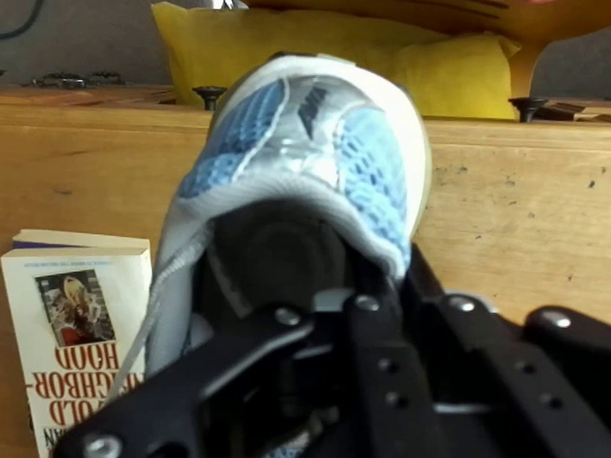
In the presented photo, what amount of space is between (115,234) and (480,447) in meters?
0.388

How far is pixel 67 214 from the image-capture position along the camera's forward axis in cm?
43.3

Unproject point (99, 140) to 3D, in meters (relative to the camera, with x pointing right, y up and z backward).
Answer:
(-0.153, 0.066, -0.414)

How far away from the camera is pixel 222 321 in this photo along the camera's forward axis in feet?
0.608

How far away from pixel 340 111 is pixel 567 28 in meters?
0.498

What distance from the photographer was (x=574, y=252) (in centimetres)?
41.1

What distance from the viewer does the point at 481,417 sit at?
97 millimetres

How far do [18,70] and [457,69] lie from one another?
3.041 feet

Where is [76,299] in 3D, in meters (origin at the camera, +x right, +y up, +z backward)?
(-0.164, -0.051, -0.400)

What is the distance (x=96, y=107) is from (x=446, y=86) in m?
0.366

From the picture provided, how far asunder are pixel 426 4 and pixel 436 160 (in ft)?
0.856

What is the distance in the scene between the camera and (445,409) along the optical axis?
9.9 centimetres

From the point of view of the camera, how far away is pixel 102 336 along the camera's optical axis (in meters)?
0.408

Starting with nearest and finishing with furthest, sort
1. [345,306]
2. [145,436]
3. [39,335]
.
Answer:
[145,436], [345,306], [39,335]

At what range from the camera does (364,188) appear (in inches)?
5.63

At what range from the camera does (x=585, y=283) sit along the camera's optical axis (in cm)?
41.7

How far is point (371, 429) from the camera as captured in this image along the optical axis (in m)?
0.081

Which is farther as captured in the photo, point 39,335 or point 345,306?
point 39,335

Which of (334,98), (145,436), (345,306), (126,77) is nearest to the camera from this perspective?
(145,436)

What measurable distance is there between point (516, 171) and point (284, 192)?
302 millimetres

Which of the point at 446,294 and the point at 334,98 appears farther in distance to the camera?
the point at 334,98

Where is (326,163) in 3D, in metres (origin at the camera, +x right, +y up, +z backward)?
(0.005, 0.016, -0.140)

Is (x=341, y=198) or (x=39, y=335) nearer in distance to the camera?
(x=341, y=198)
